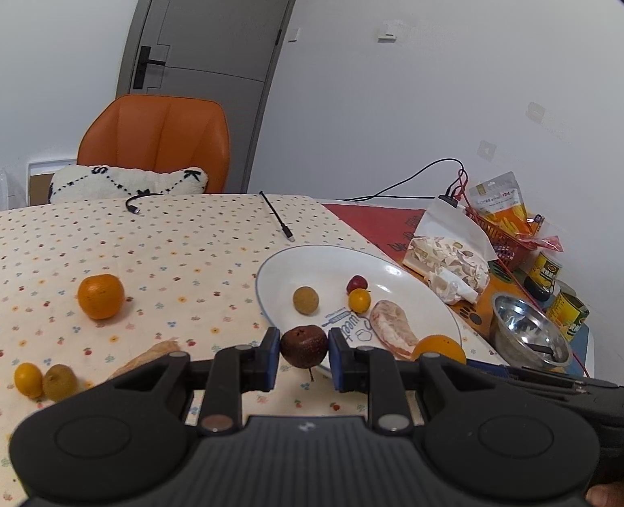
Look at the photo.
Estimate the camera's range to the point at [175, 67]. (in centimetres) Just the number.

124.5

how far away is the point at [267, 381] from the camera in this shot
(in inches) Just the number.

3.9

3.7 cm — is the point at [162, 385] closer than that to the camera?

no

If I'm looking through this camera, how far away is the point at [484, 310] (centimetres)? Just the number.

41.3

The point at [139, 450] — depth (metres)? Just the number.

0.043

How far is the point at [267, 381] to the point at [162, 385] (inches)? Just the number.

1.5

